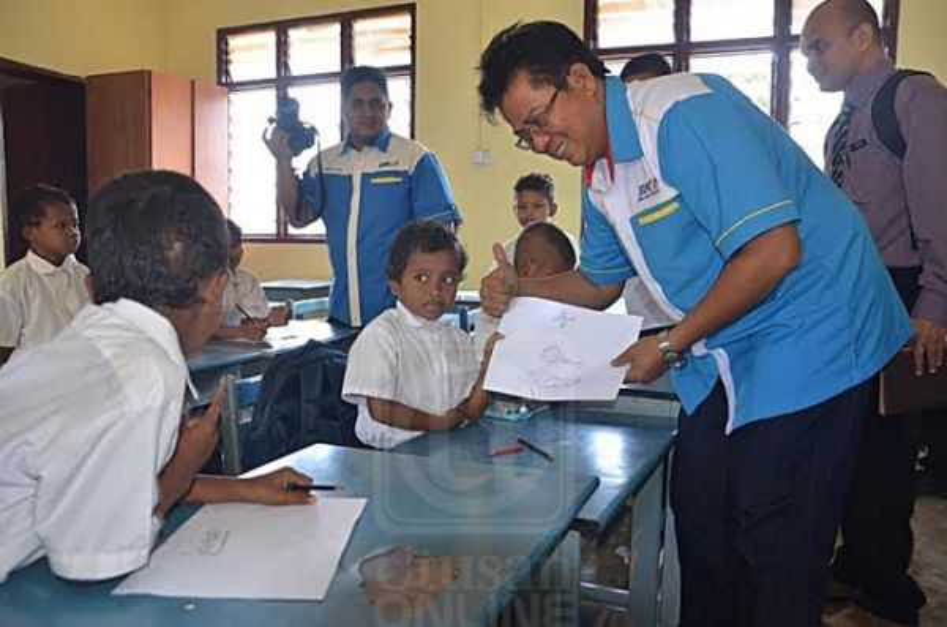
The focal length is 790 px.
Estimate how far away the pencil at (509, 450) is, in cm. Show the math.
Edge pixels: (489, 455), (523, 446)
Actual size parallel to the image plane ≈ 6.5 cm
Size in the image = √((523 - 489)² + (455 - 446)²) = 35 px
Depth = focal length · actual size / size in the image = 790 · 6.5 / 35 = 146.7 cm
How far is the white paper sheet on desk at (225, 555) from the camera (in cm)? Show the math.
Edge pixels: (114, 593), (366, 501)
Actual size parallel to the image plane ≈ 30.2 cm
Size in the image = √((366 - 114)² + (593 - 501)²) = 268 px
Depth = focal length · actual size / size in the image = 790 · 30.2 / 268 = 89.0 cm
